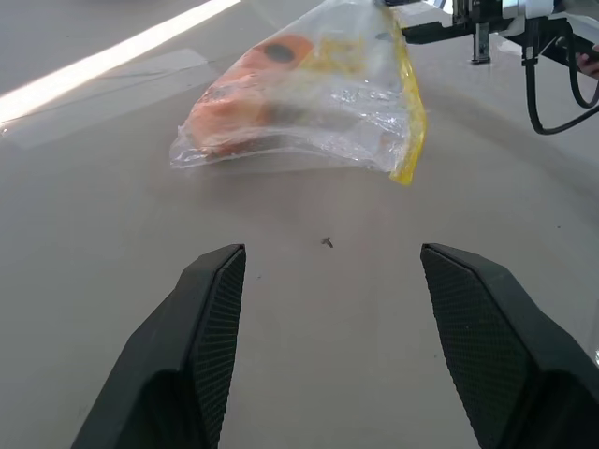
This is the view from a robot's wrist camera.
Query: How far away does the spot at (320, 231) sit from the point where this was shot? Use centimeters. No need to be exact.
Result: 23
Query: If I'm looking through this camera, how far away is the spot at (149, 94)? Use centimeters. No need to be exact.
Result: 29
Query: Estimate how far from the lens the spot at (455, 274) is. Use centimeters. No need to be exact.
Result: 8
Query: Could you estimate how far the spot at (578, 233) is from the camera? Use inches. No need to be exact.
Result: 11
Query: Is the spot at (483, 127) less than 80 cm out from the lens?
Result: yes
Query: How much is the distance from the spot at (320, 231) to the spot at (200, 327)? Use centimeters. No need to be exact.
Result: 17
